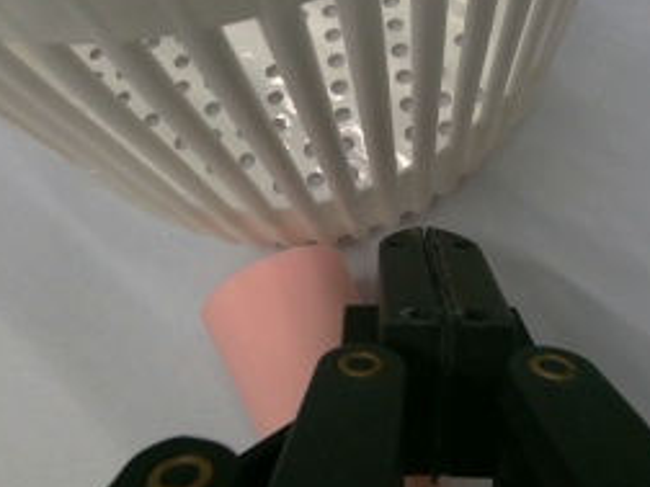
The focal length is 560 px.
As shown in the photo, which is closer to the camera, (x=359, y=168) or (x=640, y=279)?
(x=359, y=168)

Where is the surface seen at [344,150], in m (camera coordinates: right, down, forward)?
(0.003, -0.015, 0.088)

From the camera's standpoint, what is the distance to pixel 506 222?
12.7 cm

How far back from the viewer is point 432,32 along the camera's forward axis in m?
0.068

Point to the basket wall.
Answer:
(248,78)

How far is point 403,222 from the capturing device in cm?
13.4

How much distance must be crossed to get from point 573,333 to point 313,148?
0.072 meters

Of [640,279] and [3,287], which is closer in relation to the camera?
[640,279]

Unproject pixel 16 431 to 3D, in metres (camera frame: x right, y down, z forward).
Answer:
(-0.071, 0.043, 0.135)

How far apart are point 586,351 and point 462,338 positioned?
0.192ft

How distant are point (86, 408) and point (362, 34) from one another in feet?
0.363

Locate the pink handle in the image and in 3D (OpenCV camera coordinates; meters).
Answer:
[274, 310], at (-0.008, 0.011, 0.091)

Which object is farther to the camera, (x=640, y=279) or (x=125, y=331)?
(x=125, y=331)

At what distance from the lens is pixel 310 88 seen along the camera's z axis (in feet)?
0.224

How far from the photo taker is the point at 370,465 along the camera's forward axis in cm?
5.3

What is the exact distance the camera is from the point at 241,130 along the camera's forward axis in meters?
0.076

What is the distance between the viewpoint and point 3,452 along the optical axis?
13.4 centimetres

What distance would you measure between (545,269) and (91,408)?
10.8 centimetres

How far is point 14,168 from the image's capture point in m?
0.159
